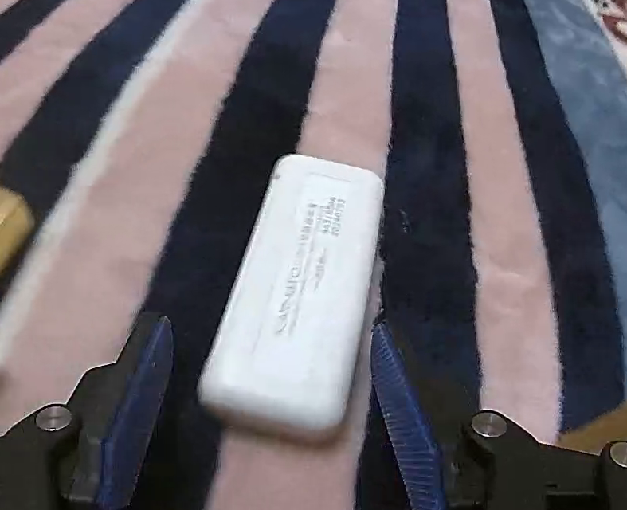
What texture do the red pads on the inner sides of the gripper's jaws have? The pads are blue, and ridged.
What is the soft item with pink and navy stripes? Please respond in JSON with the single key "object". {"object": "striped blanket or fabric"}
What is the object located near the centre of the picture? It is a white, rounded rectangular object resembling a case or power bank, with small printed text on its surface.
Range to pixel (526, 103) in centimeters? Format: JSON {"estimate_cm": 21.7}
